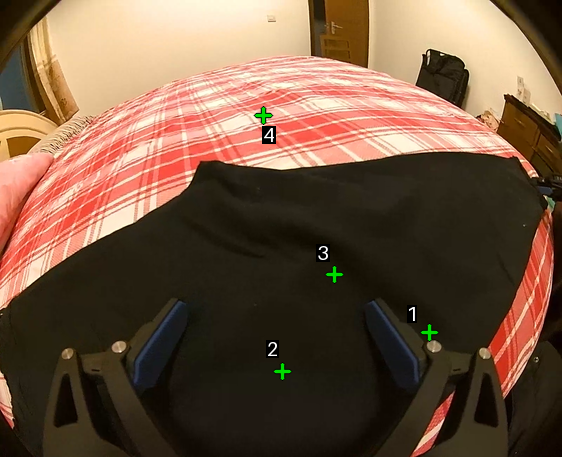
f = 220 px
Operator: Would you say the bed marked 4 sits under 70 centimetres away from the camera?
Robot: yes
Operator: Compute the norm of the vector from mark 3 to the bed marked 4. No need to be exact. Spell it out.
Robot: twenty-nine centimetres
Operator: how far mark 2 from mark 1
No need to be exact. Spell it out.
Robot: nine centimetres
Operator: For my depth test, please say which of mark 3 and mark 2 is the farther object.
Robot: mark 3
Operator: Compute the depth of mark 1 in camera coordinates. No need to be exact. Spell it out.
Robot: nine centimetres
